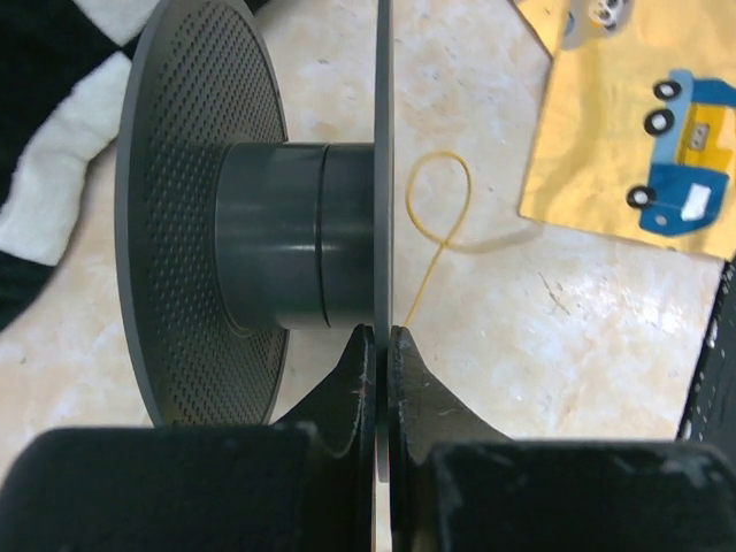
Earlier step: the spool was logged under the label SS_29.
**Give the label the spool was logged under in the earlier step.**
SS_29

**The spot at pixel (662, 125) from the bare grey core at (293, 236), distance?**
0.276 metres

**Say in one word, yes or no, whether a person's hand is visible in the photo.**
No

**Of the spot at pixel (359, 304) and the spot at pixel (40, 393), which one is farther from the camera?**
the spot at pixel (40, 393)

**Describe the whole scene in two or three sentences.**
A gripper with dark jaws holds an empty-looking dark grey spool by one of its flanges, above a pale, mottled surface. Behind it are a thin yellow strand with a loop in it and a yellow item printed with a blue vehicle. A black-and-white fabric item lies at the upper left, and part of a black object shows at the right edge.

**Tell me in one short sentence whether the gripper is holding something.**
Yes, the gripper is holding a dark grey spool by the rim of one flange.

